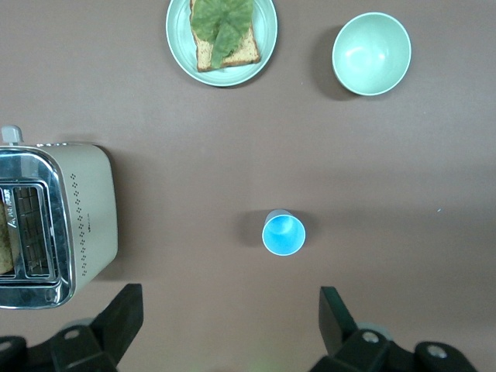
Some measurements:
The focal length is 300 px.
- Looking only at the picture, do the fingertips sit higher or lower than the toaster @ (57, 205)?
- Lower
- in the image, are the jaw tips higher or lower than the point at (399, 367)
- Higher
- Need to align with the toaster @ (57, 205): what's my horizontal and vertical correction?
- Left: 26.9 cm, up: 1.5 cm
